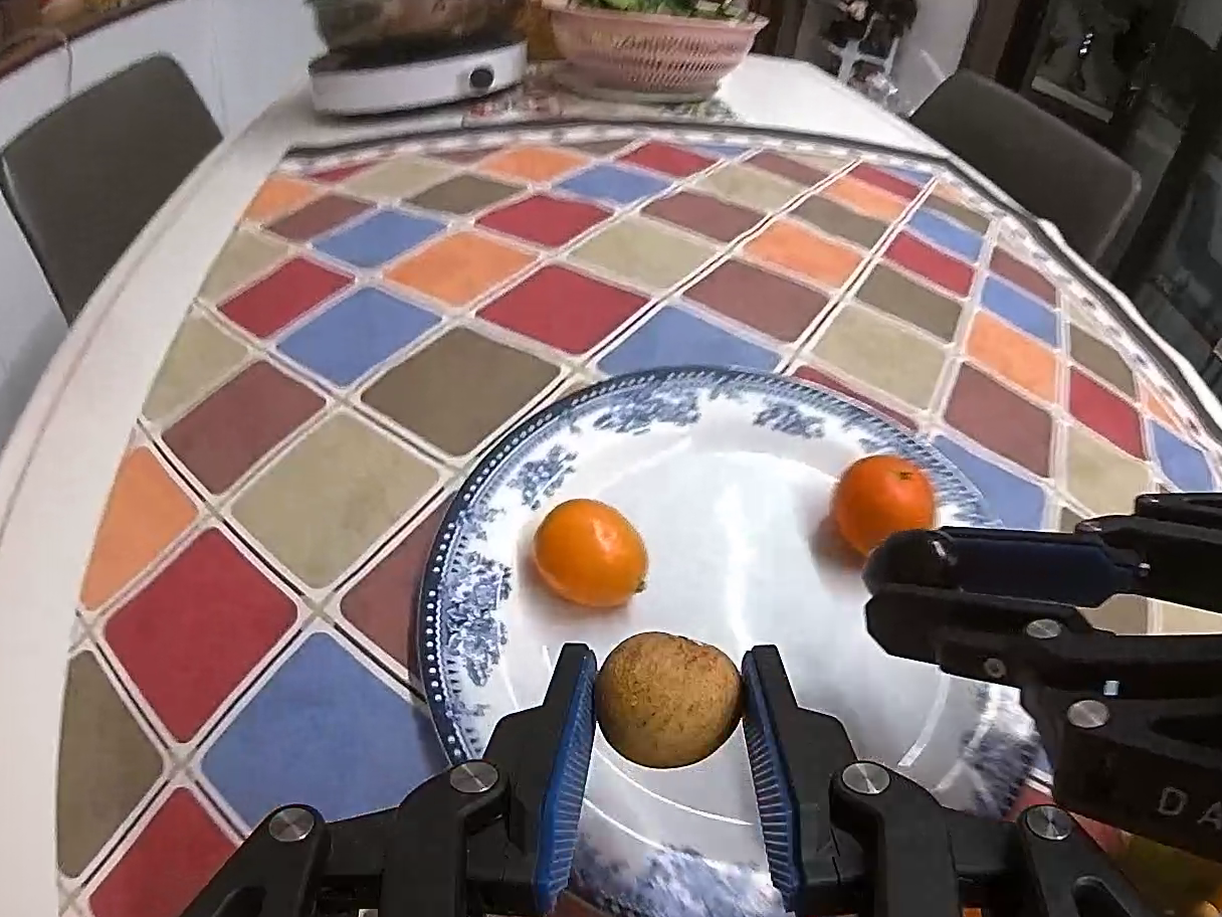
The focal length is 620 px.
Q: In this picture, how far from the camera is the pink basket? (in m) Round it.
A: 0.49 m
Q: Distance from camera: which is greater, the small brown fruit at <666, 692> or the blue-rimmed plate?
A: The blue-rimmed plate
Q: How wide is the small brown fruit at <666, 692>, for grasping purposes? (in m) Round it.
A: 0.03 m
Q: In three-dimensional space, how far apart are the blue-rimmed plate at <723, 465> and the small brown fruit at <666, 692>? (in m) Round it.
A: 0.15 m
